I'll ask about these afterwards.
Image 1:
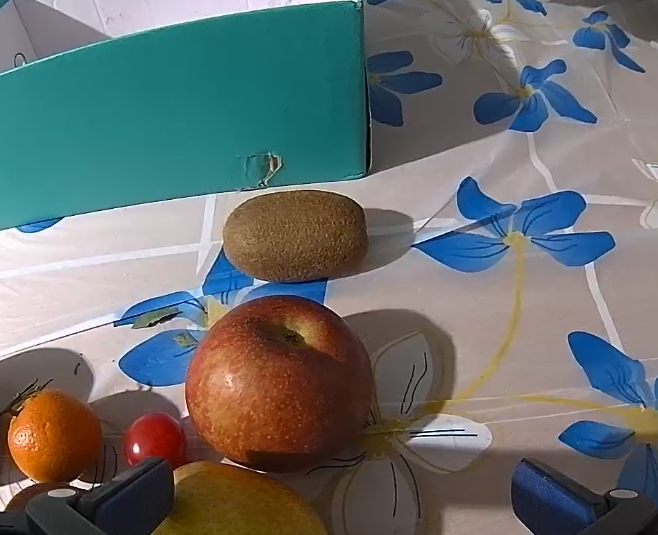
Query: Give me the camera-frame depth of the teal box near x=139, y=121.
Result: 24.4 cm
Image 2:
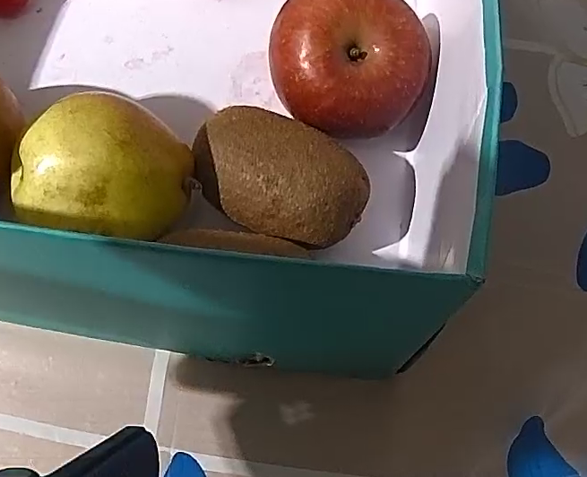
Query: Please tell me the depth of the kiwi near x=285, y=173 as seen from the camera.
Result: 23.8 cm
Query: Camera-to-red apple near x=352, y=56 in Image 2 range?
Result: 24.9 cm
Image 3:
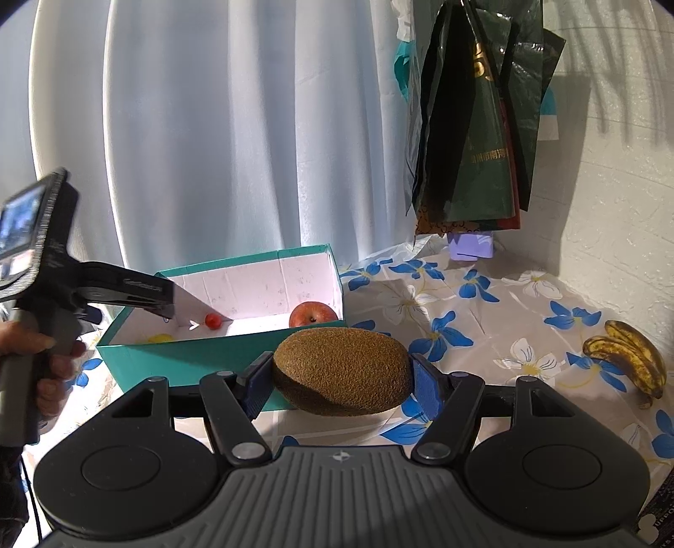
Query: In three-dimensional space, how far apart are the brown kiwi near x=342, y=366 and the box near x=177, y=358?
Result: 23.5 cm
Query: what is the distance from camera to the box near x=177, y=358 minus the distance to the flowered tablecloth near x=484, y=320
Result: -14.6 cm
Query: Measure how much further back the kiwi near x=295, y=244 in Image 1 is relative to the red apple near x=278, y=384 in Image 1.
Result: 6.6 cm
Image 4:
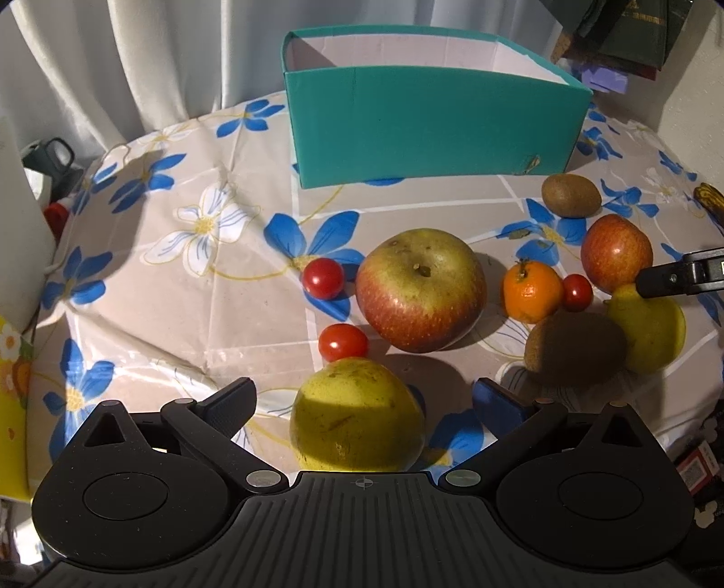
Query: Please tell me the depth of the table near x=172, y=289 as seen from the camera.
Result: 22.6 cm
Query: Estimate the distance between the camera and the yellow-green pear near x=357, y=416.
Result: 11.7 cm
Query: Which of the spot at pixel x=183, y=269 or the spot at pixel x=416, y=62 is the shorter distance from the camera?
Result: the spot at pixel x=183, y=269
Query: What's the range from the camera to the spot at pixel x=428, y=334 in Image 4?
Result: 15.6 cm
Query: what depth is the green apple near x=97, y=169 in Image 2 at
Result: 21.5 cm
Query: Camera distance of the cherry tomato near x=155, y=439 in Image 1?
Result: 18.5 cm
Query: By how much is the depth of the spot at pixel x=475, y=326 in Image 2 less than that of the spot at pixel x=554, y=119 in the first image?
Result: 5.8 cm
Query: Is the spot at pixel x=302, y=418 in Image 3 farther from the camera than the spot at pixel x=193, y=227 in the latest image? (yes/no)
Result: yes
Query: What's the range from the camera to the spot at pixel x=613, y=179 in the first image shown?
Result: 28.3 cm
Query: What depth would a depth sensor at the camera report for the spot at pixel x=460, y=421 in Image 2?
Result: 24.2 cm
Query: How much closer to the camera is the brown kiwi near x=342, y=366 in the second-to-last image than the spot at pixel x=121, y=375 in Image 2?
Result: 12.6 cm
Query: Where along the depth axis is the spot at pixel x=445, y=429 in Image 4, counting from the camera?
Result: 17.2 cm
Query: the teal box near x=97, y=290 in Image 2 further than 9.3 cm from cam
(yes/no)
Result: yes
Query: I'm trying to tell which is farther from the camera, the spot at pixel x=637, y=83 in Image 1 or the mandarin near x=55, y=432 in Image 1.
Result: the spot at pixel x=637, y=83 in Image 1
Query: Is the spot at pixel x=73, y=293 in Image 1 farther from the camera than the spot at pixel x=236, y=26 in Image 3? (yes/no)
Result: no
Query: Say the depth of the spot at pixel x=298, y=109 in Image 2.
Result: 25.8 cm
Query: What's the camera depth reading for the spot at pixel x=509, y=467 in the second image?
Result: 23.5 cm
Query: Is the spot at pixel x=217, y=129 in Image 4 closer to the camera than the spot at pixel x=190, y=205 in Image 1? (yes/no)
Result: no
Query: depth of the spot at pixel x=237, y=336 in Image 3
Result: 27.3 cm
